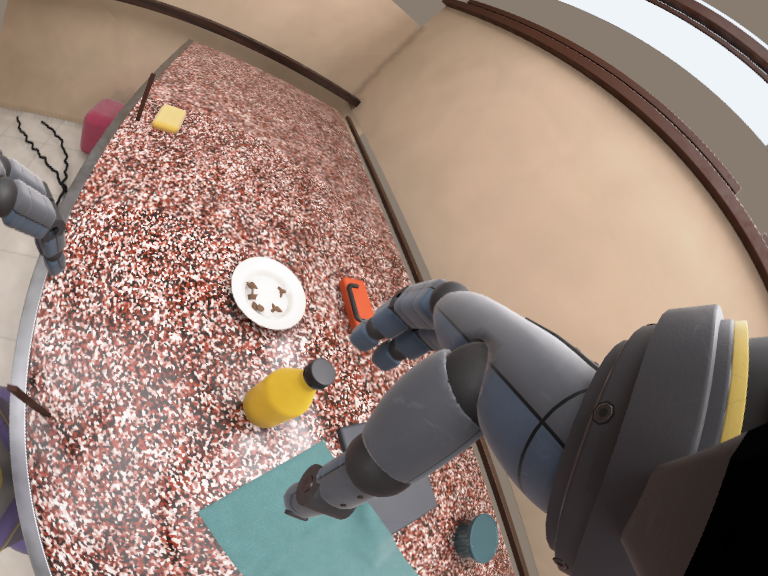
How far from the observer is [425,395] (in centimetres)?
6.9

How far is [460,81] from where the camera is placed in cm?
113.1

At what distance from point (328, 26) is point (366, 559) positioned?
2.192 metres

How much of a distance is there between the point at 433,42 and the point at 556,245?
1.405 m

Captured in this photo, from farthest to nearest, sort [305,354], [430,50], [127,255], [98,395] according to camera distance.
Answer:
[430,50] > [305,354] > [127,255] > [98,395]

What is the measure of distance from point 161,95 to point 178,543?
38.98 inches

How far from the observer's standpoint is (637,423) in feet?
0.086

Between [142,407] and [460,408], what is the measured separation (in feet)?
1.331

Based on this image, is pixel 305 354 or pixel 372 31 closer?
pixel 305 354

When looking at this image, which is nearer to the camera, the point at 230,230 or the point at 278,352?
the point at 278,352

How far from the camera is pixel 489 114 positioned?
3.318 ft

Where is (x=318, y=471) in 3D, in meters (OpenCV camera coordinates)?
(-0.023, 0.065, 0.089)

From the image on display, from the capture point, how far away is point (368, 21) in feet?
4.184

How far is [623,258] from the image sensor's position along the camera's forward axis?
646 mm

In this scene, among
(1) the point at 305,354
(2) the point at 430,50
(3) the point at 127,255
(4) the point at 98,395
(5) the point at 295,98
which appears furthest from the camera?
(2) the point at 430,50

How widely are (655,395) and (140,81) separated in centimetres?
221.5

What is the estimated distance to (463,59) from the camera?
1132 mm

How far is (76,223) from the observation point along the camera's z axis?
28.5 cm

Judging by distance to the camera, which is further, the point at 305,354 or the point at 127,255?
the point at 305,354

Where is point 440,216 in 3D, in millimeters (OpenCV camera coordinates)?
(220, -279, 1123)

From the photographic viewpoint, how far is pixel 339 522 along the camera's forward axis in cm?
36.0

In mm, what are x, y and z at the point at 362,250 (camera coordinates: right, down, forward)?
(-60, -105, 830)

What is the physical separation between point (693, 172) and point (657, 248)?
0.283 meters
